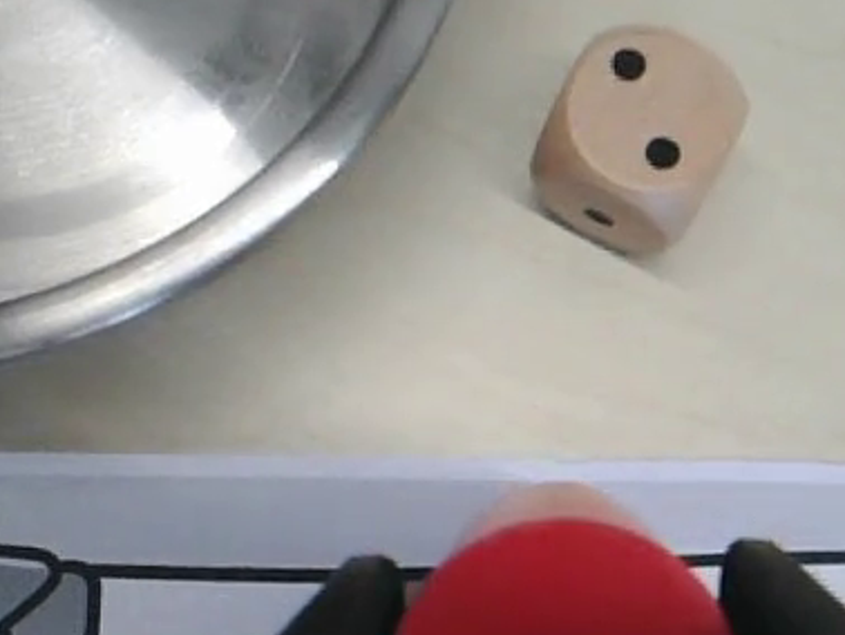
Input: How far is the board from where the picture was taken?
Output: Around 19.0 centimetres.
Input: Width across the die near column 644, row 121, please.
Output: Around 2.9 centimetres.
Input: Camera-to-die near column 644, row 121 range?
Output: Around 18.0 centimetres.
